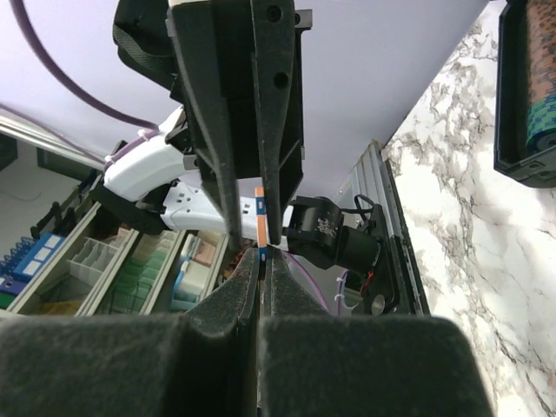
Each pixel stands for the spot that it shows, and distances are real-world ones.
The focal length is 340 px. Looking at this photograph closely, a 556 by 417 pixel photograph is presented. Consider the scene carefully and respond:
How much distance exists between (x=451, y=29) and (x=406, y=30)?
0.237 feet

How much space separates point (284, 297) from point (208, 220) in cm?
41.4

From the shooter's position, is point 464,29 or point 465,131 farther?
point 464,29

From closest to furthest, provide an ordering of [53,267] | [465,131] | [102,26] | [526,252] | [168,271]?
[526,252]
[465,131]
[102,26]
[53,267]
[168,271]

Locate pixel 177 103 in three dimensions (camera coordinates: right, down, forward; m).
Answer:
(-0.207, -0.215, 0.687)

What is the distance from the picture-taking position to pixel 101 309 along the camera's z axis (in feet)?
6.720

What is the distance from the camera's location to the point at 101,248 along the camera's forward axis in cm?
234.6

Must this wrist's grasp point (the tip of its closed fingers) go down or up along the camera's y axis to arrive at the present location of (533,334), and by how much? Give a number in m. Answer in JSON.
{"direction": "down", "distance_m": 0.075}

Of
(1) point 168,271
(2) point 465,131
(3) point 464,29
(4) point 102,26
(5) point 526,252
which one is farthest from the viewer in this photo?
(1) point 168,271

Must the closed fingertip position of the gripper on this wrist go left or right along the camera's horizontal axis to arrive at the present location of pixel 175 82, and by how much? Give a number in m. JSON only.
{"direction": "left", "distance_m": 0.082}

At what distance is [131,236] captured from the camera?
2.492m

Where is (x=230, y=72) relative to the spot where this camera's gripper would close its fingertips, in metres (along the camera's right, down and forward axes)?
(-0.018, -0.087, 0.017)

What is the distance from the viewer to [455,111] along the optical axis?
1.536ft

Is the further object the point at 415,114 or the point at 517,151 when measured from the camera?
the point at 415,114

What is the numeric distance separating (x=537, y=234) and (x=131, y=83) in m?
0.696

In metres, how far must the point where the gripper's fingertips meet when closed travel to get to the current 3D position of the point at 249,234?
0.343

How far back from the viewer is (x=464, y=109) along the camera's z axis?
45.0 cm

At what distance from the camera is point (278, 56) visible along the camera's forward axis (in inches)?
6.19

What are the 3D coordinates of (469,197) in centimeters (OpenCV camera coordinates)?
(21.2, -1.4, 37.9)

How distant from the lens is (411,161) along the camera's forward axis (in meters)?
0.538

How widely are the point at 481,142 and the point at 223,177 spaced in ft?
1.171

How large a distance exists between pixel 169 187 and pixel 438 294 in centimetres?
38.8

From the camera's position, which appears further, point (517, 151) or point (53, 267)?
point (53, 267)

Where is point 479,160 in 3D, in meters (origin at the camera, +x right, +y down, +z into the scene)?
(0.227, -0.057, 0.386)

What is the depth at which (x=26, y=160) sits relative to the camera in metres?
2.913

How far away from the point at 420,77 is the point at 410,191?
25.0 cm

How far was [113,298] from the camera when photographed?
216.5cm
